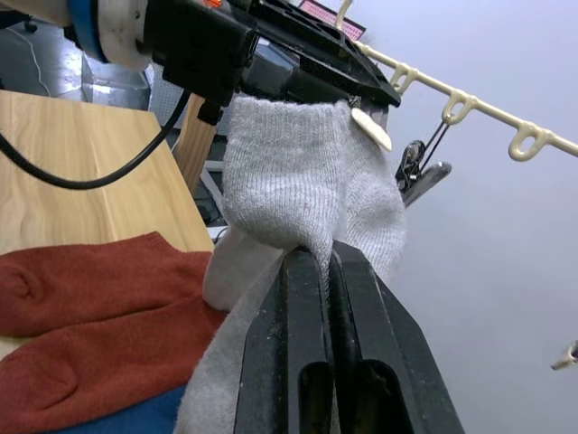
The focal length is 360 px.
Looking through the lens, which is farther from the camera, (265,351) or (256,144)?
(256,144)

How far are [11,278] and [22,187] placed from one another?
12.9cm

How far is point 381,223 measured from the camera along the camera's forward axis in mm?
120

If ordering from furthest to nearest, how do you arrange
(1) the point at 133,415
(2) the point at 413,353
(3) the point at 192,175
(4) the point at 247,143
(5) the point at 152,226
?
(3) the point at 192,175 > (5) the point at 152,226 > (1) the point at 133,415 > (4) the point at 247,143 > (2) the point at 413,353

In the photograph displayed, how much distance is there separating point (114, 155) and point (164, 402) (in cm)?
31.5

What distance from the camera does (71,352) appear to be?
0.772 feet

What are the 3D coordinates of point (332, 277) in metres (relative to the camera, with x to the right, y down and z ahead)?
(0.010, 0.014, 0.081)

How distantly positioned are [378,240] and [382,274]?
13 millimetres

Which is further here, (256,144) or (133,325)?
(133,325)

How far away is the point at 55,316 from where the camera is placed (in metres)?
0.25

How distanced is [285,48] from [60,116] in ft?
1.42

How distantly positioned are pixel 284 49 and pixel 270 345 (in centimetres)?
12.2

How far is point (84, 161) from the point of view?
1.335 feet

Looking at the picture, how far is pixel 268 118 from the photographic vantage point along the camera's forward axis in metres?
0.10

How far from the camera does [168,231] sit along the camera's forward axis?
0.38m

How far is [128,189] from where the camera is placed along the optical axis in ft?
1.31

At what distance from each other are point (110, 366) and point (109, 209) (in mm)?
180

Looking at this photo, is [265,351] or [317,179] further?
[317,179]

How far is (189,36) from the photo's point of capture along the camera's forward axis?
143mm

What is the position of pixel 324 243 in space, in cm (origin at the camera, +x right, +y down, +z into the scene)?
(0.9, 0.7, 8.8)

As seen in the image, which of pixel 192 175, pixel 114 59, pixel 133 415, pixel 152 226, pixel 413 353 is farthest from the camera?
pixel 192 175

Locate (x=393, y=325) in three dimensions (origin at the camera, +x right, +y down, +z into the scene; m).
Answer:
(0.019, 0.020, 0.065)

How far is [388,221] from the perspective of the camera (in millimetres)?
122
